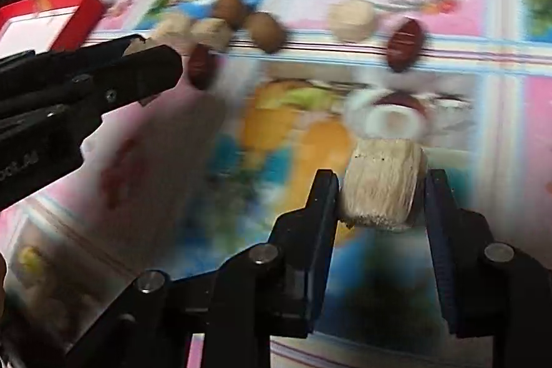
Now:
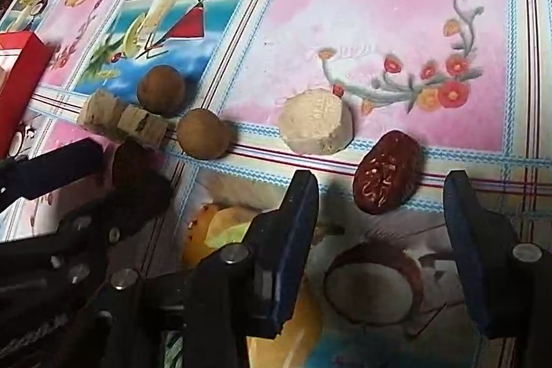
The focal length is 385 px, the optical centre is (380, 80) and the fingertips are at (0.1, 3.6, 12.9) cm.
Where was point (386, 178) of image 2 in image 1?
[407, 41]
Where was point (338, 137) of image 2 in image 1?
[369, 28]
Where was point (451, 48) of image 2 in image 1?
out of view
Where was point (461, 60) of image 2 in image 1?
out of view
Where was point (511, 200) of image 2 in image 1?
[490, 63]
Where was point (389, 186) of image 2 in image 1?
[408, 46]
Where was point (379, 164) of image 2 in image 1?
[402, 33]
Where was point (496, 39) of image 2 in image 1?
out of view
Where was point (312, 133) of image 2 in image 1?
[352, 21]
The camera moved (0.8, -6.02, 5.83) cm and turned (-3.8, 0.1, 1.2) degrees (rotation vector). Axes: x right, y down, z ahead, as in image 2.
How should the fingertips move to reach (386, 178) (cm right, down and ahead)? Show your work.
Match in image 1: (407, 41)
Lens distortion: small
With the camera's turn undone = (407, 41) rotated by (3.8, -0.1, -1.2) degrees = (405, 14)
Disparity in y = 14 − 178 = -164 px
Pixels from centre = 14 − 80 = -66 px
Depth = (focal length × move down − pixels from centre × move ahead) / disparity = (385 × (-6.02) − (-66) × 5.83) / (-164) = (-2317.7 − (-384.78)) / (-164) = -1932.92 / (-164) = 11.8 cm
Right of the camera = (x − centre x) × depth / focal length = (386 − 380) × 11.8 / 385 = 0.2 cm
Down from the camera = (y − centre y) × depth / focal length = (178 − 80) × 11.8 / 385 = 3.0 cm
From the fingertips = (right, down, depth) − fingertips = (0.2, 3.0, 11.8) − (0.1, 3.6, 12.9) = (0.1, -0.6, -1.1) cm
If I closed now, would that point be between the fingertips? yes
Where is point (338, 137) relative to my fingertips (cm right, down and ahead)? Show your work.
Match in image 1: (369, 28)
Lens distortion: small
With the camera's turn undone = (369, 28) rotated by (3.8, -0.1, -1.2) degrees = (367, 2)
Disparity in y = 2 − 137 = -135 px
Pixels from centre = 2 − 80 = -78 px
Depth = (focal length × move down − pixels from centre × move ahead) / disparity = (385 × (-6.02) − (-78) × 5.83) / (-135) = (-2317.7 − (-454.74)) / (-135) = -1862.96 / (-135) = 13.8 cm
Right of the camera = (x − centre x) × depth / focal length = (338 − 380) × 13.8 / 385 = -1.5 cm
Down from the camera = (y − centre y) × depth / focal length = (137 − 80) × 13.8 / 385 = 2.0 cm
From the fingertips = (right, down, depth) − fingertips = (-1.5, 2.0, 13.8) − (0.1, 3.6, 12.9) = (-1.6, -1.6, 0.9) cm
If I closed now, would that point be between the fingertips? maybe
